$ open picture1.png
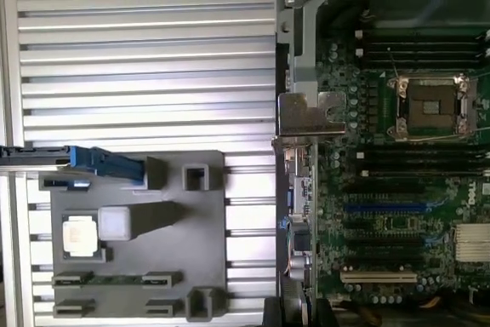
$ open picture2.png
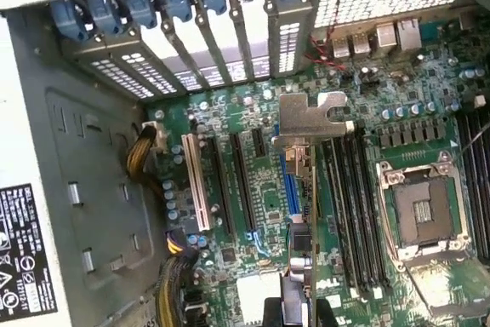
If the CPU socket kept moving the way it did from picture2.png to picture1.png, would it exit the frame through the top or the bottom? The top.
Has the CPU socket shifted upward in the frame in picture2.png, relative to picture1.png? No.
